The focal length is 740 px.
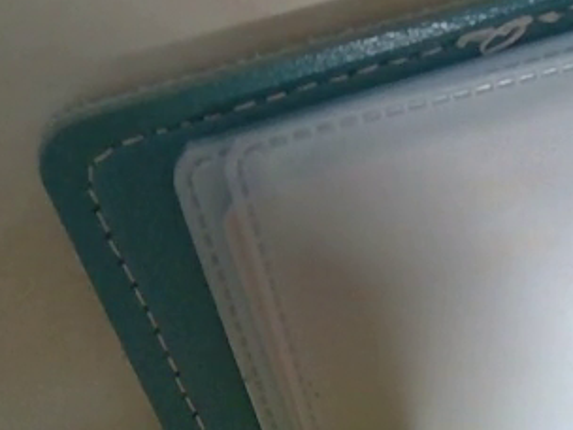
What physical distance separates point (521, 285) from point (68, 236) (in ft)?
0.154

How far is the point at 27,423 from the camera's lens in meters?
0.083

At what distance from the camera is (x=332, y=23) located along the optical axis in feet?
0.227

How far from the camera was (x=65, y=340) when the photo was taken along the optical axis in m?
0.079

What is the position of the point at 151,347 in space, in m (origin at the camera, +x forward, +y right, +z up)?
(0.077, -0.013, -0.013)

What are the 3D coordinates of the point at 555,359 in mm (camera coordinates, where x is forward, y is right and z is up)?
(86, 32, -17)

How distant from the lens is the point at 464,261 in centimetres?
7.7

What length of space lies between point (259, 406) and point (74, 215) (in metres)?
0.028

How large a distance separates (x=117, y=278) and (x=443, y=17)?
0.129 feet

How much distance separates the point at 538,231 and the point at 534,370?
0.063ft

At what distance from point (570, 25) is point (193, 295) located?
0.148 ft

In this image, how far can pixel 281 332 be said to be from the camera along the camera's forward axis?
0.077 metres

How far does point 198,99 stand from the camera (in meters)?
0.067

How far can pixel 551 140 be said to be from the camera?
0.238ft

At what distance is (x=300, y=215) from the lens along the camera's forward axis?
0.234ft

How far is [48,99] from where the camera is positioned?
6.8cm

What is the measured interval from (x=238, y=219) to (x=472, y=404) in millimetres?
38

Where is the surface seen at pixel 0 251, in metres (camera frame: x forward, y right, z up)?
(0.074, -0.026, -0.003)
